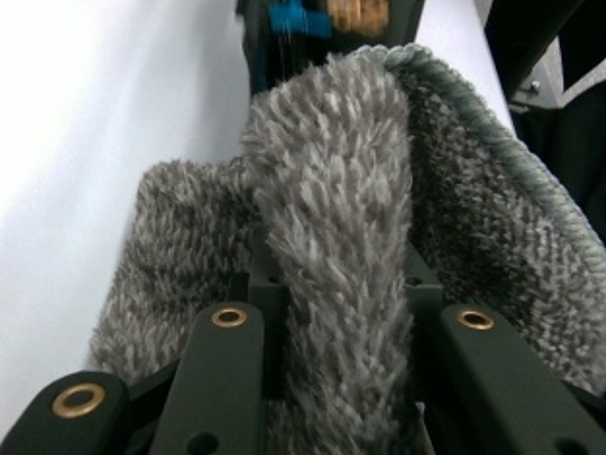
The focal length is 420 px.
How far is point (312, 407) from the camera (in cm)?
7.2
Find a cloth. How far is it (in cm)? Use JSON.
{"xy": [333, 213], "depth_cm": 7.5}
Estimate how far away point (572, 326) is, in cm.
8.7
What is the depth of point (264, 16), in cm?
13.2
